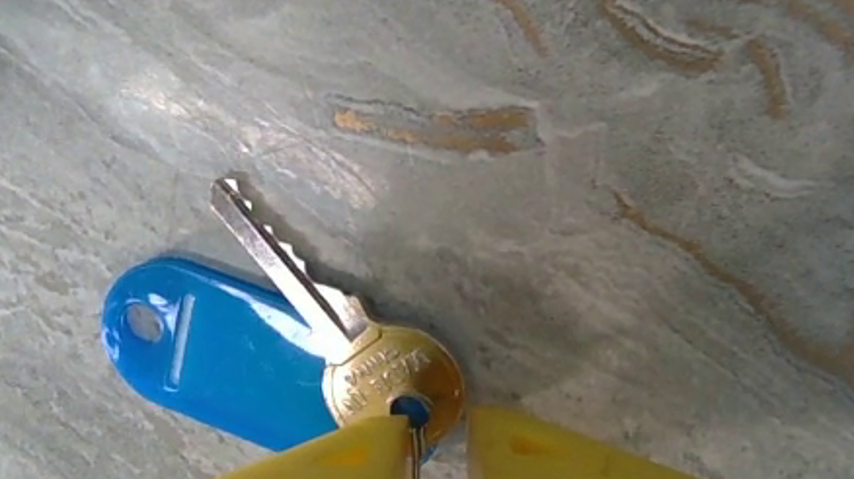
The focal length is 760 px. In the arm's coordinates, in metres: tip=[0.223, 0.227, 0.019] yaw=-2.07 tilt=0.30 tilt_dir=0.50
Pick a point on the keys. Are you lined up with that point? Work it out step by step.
Keys: at (293, 265)
Going straight down, the gripper lands at: (447, 430)
Gap right in the image: about -0.020 m
Gap up in the image: about 0.020 m
Image right, in the arm's axes = (cos(yaw), sin(yaw)) = (cos(-2.07), sin(-2.07)) = (-0.479, -0.878)
Image up, in the arm's axes = (-sin(yaw), cos(yaw)) = (0.878, -0.479)
Move = gap right * image right + gap up * image up = -0.020 * (-0.479, -0.878) + 0.020 * (0.878, -0.479) = (0.027, 0.008) m
New position = tip + move = (0.223, 0.227) + (0.027, 0.008) = (0.250, 0.235) m
Distance to move = sqrt(0.027^2 + 0.008^2) = 0.028 m
Lined up (within 0.02 m)? 0.028 >= 0.02, so no
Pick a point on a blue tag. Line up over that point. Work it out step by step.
Blue tag: at (205, 345)
Going straight down, the gripper lands at: (447, 430)
Gap right in the image: about -0.033 m
Gap up in the image: about 0.008 m
Image right, in the arm's axes = (cos(yaw), sin(yaw)) = (cos(-2.07), sin(-2.07)) = (-0.479, -0.878)
Image up, in the arm's axes = (-sin(yaw), cos(yaw)) = (0.878, -0.479)
Move = gap right * image right + gap up * image up = -0.033 * (-0.479, -0.878) + 0.008 * (0.878, -0.479) = (0.023, 0.025) m
New position = tip + move = (0.223, 0.227) + (0.023, 0.025) = (0.246, 0.252) m
Distance to move = sqrt(0.023^2 + 0.025^2) = 0.034 m
Lined up to begin with (within 0.02 m)? 0.034 >= 0.02, so no
